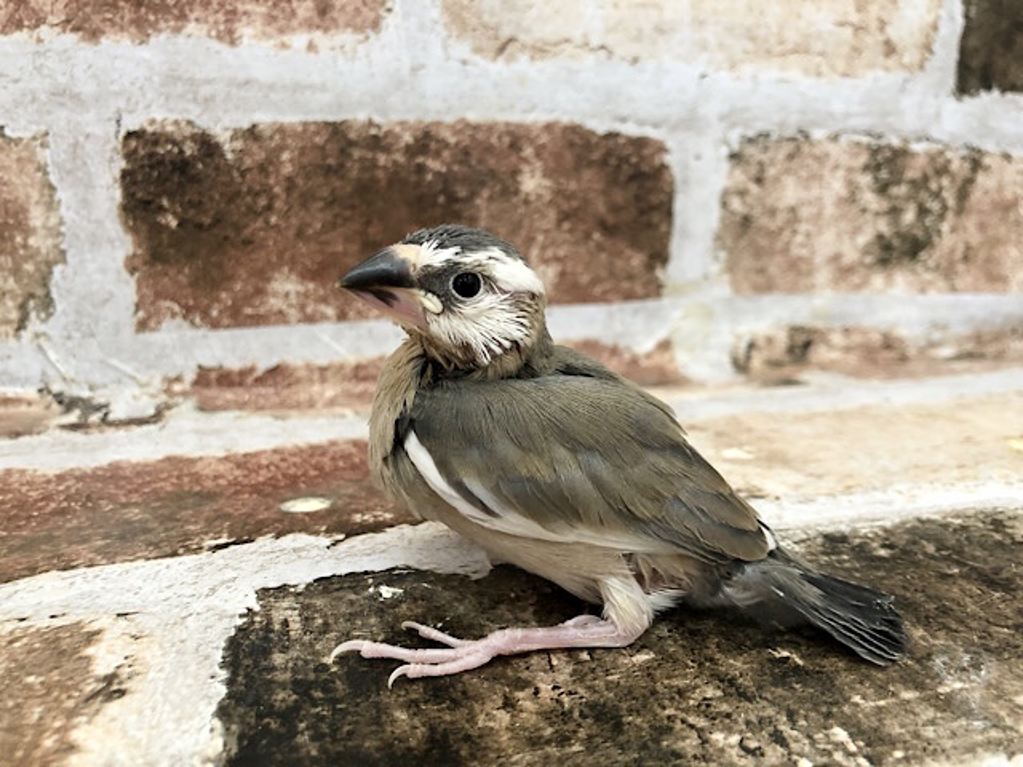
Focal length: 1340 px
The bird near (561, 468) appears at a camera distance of 10.5 in.
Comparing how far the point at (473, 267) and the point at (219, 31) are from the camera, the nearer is the point at (473, 267).
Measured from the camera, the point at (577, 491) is 10.4 in away.
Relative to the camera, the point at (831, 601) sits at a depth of 10.2 in.
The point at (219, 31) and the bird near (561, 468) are 6.1 in apart.
